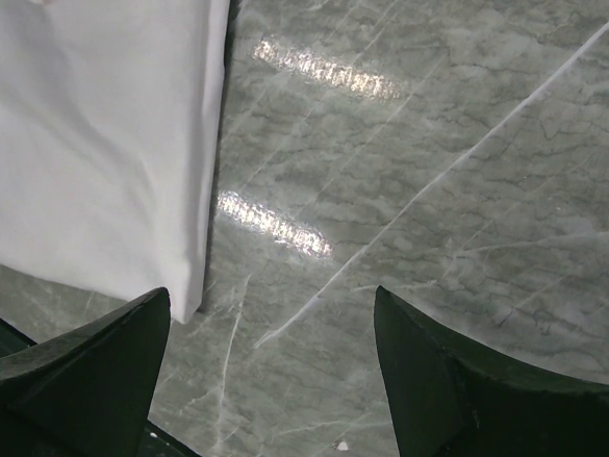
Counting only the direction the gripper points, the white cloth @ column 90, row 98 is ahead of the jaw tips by 15 cm.
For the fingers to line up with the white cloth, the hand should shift 11 cm left.
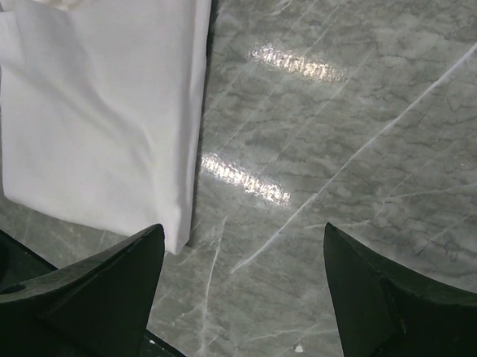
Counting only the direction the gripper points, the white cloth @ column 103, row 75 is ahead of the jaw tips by 15 cm.
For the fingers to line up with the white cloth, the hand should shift 12 cm left.
